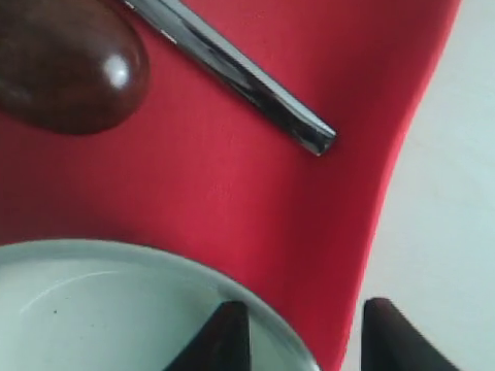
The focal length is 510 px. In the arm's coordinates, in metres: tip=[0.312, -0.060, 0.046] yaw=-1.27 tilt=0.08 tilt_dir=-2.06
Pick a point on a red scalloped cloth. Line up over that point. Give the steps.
Red scalloped cloth: at (228, 197)
Spot straight below the gripper: (292, 232)
Offset right in the image: about -0.021 m
Offset up in the image: about 0.012 m
Image right, in the arm's axes = (cos(yaw), sin(yaw)) = (cos(-1.27), sin(-1.27)) = (0.296, -0.955)
Image up, in the arm's axes = (-sin(yaw), cos(yaw)) = (0.955, 0.296)
Move = offset right * image right + offset up * image up = -0.021 * (0.296, -0.955) + 0.012 * (0.955, 0.296) = (0.005, 0.024) m
Target = tip + move = (0.312, -0.060) + (0.005, 0.024) = (0.317, -0.036) m
Distance to move = sqrt(0.005^2 + 0.024^2) = 0.025 m
Lined up before moving (within 0.02 m)? 0.025 >= 0.02, so no
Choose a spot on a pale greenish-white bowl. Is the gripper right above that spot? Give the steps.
Pale greenish-white bowl: at (94, 361)
Spot straight below the gripper: (292, 232)
Offset right in the image: about -0.064 m
Offset up in the image: about -0.038 m
Image right, in the arm's axes = (cos(yaw), sin(yaw)) = (cos(-1.27), sin(-1.27)) = (0.296, -0.955)
Image up, in the arm's axes = (-sin(yaw), cos(yaw)) = (0.955, 0.296)
Move = offset right * image right + offset up * image up = -0.064 * (0.296, -0.955) + (-0.038) * (0.955, 0.296) = (-0.055, 0.050) m
Target = tip + move = (0.312, -0.060) + (-0.055, 0.050) = (0.257, -0.010) m
Distance to move = sqrt((-0.055)^2 + 0.050^2) = 0.074 m
Lined up (within 0.02 m)? 0.074 >= 0.02, so no
